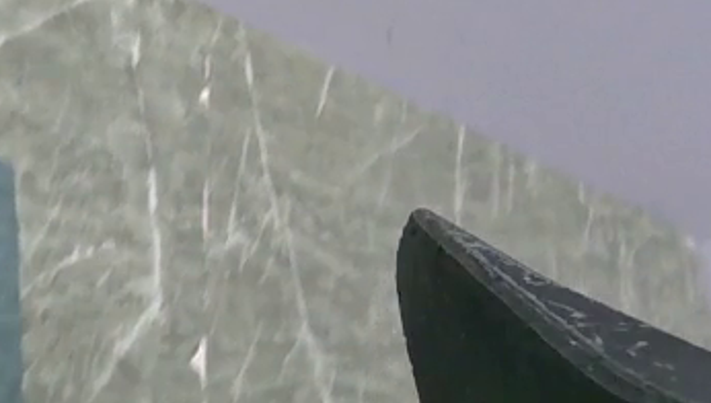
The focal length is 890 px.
Question: Give the depth of pixel (x=151, y=120) relative to the camera. Report lengths in cm.
Answer: 57.4 centimetres.

Question: What is the true 3D distance from pixel (x=151, y=120) to pixel (x=338, y=124), in cm?
Answer: 18.0 centimetres.

Question: Give me the depth of pixel (x=399, y=17). Report lengths in cm.
Answer: 71.0 centimetres.

Question: the depth at pixel (x=451, y=153), in cm?
Answer: 79.8 centimetres.

